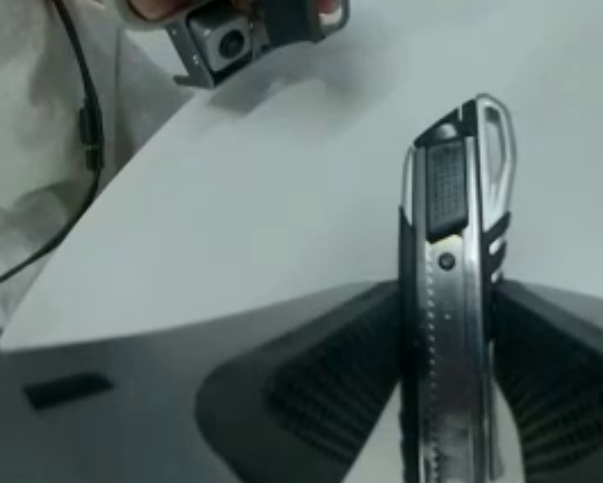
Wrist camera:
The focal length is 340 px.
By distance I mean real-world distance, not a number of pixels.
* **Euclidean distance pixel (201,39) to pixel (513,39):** 0.21 metres
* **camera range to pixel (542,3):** 0.18 metres
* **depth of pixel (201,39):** 0.18 metres
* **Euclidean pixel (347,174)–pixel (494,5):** 0.19 metres
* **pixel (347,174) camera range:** 0.22 metres
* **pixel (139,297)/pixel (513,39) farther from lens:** Pixel (139,297)
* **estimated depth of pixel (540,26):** 0.18 metres
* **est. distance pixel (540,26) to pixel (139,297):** 0.37 metres
